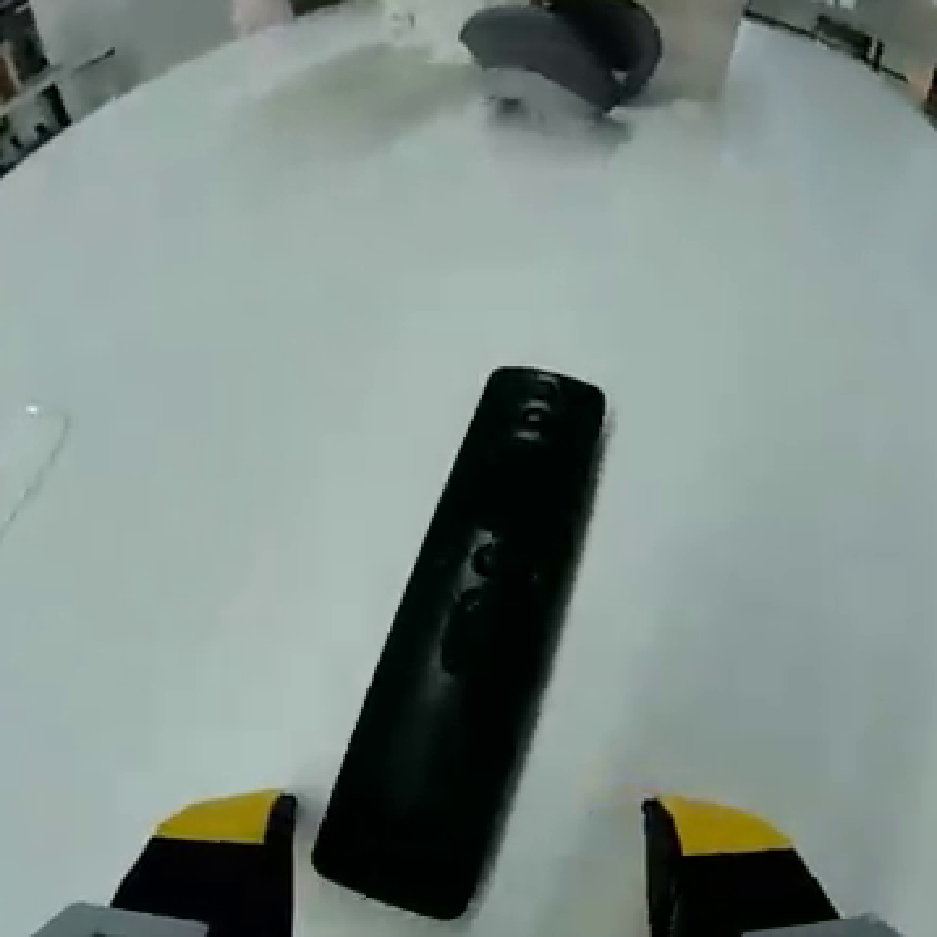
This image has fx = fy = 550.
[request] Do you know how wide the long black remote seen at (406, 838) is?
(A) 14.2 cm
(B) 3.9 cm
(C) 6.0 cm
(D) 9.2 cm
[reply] (B) 3.9 cm
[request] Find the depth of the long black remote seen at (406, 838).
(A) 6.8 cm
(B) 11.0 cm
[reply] (B) 11.0 cm
